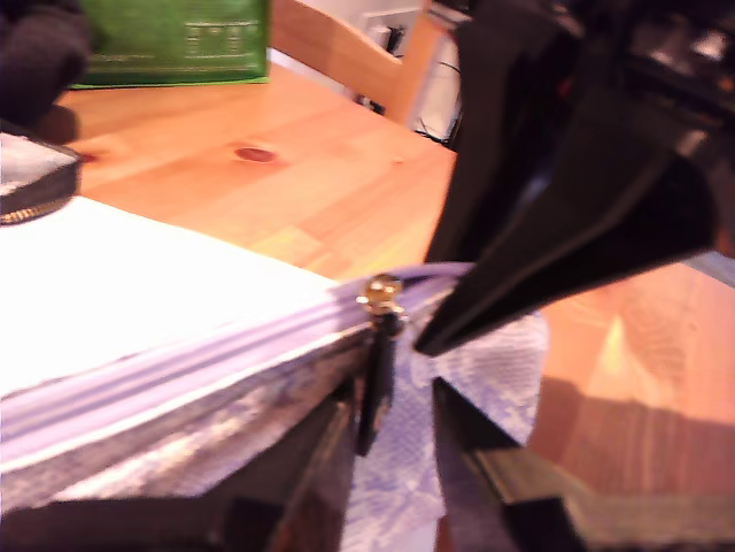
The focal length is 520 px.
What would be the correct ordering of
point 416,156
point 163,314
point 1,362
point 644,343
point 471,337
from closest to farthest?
1. point 471,337
2. point 1,362
3. point 163,314
4. point 644,343
5. point 416,156

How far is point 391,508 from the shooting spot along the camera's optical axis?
0.153 m

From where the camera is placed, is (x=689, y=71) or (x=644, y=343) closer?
(x=689, y=71)

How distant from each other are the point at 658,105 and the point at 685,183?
0.021 meters

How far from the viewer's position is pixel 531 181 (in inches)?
5.77

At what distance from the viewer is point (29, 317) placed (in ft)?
0.684

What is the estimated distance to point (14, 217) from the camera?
0.254 meters

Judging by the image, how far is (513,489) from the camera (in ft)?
0.262

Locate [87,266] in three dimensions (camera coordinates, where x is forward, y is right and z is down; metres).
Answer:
(0.239, -0.132, -0.007)

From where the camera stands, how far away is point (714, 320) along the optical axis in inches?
13.62

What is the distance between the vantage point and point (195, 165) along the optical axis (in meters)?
0.335

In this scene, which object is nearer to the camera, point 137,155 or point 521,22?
point 521,22

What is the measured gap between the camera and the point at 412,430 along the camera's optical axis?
0.147m

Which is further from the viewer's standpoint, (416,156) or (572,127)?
(416,156)

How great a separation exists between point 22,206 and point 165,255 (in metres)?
0.075

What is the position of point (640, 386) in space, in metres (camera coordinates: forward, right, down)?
(0.275, 0.140, 0.055)

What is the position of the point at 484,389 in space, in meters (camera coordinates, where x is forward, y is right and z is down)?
(0.159, 0.033, 0.033)

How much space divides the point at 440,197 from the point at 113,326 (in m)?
0.244

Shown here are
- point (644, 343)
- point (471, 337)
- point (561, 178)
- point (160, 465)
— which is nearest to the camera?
point (160, 465)

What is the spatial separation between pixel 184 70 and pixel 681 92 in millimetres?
395

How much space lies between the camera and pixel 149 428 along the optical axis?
0.095 m

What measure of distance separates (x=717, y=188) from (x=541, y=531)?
0.081 m

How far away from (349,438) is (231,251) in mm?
181
